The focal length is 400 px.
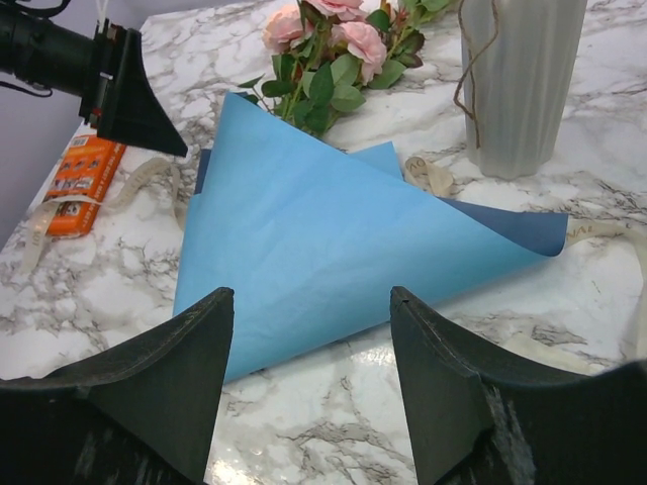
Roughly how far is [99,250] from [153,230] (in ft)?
0.303

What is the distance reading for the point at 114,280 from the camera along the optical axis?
1.719 ft

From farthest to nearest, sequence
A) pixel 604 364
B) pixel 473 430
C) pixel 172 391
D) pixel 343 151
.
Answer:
pixel 343 151
pixel 604 364
pixel 172 391
pixel 473 430

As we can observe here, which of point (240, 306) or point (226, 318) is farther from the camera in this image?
point (240, 306)

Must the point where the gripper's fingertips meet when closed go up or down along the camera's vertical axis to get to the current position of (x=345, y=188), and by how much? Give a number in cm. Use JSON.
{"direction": "up", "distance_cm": 7.0}

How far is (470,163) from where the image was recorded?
0.422 meters

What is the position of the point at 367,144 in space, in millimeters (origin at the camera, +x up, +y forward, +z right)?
(120, 479, 50)

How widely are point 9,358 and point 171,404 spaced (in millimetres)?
599

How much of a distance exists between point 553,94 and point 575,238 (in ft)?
0.428

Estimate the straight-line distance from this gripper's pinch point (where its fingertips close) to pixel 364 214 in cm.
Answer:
20.5

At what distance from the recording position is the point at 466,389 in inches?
2.62

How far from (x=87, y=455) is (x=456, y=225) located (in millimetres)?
292

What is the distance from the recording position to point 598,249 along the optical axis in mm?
343

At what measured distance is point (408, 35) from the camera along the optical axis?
51.7 centimetres

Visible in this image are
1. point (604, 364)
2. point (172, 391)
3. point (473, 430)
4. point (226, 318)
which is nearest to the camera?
point (473, 430)

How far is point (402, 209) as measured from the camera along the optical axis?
0.335 m

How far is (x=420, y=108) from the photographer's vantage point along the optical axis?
1.564 feet

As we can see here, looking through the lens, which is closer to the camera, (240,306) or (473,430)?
(473,430)

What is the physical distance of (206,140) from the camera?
583 millimetres

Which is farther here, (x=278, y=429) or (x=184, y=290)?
(x=184, y=290)

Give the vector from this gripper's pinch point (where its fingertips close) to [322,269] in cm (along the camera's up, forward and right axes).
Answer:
(-0.2, 19.5, 0.3)

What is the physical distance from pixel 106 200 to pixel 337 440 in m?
0.491

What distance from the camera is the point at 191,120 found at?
2.023ft

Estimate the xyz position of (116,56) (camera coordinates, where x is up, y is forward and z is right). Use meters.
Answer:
(0.163, 0.338, -0.180)

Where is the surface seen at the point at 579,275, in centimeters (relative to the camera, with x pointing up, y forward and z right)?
(-2.6, 33.9, 21.9)

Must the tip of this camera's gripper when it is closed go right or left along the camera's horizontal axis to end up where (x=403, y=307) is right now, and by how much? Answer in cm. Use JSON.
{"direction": "right", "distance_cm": 3.0}
